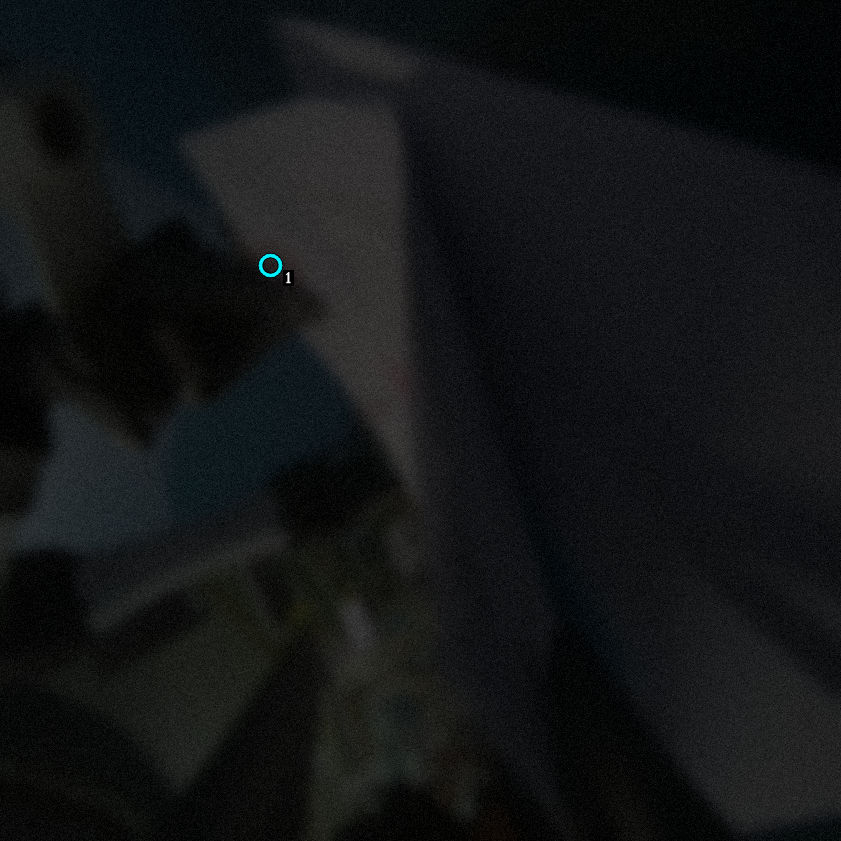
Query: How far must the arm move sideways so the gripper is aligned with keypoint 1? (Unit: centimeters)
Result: 7.3 to the left
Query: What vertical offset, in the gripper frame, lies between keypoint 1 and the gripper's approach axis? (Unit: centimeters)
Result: 4.0 up
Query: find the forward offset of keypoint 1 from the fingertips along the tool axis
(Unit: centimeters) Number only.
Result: 15.4
